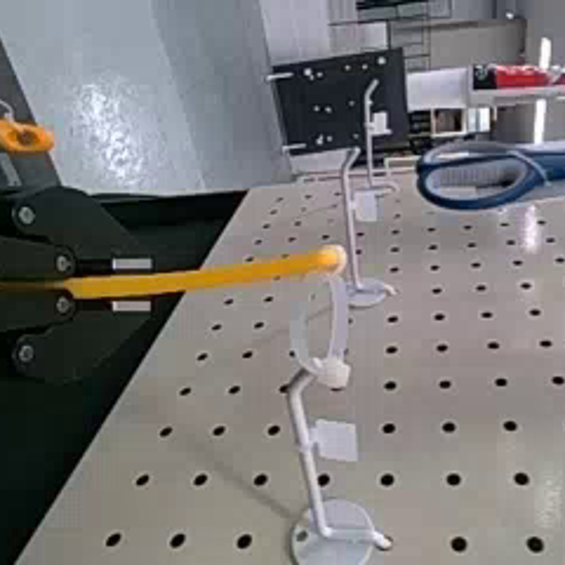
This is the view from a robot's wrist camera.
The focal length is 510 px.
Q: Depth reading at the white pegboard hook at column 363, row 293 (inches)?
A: 13.5 inches
